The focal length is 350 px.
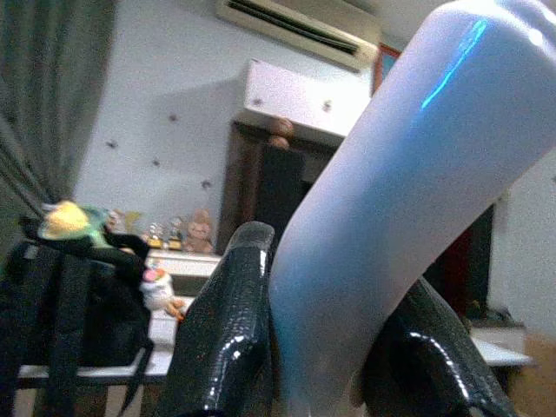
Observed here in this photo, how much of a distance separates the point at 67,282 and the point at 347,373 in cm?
60.6

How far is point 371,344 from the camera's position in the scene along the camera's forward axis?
0.063m

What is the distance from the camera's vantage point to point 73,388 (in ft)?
1.756

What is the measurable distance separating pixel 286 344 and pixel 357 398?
19 millimetres

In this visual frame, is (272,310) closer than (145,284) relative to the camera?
Yes

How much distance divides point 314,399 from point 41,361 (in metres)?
0.662

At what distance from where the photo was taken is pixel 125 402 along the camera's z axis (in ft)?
2.017

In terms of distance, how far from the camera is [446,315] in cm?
6.0

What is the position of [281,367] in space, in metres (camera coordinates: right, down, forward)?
(0.001, 0.030, 0.064)

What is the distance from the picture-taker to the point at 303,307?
6.0 cm

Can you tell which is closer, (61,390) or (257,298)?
(257,298)

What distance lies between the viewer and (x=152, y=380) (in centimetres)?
64.4

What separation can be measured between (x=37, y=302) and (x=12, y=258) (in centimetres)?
9.0

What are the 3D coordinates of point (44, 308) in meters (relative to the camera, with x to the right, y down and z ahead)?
(-0.361, 0.161, 0.542)

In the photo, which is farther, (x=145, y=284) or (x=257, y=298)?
(x=145, y=284)

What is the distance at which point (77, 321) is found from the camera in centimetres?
55.1

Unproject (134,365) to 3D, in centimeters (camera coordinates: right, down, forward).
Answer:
(-27.4, 30.4, 66.6)

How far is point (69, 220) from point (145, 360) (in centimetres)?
29.0

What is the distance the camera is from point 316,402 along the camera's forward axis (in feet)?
0.214

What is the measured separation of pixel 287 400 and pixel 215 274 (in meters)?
0.027

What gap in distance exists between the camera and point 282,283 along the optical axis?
62mm
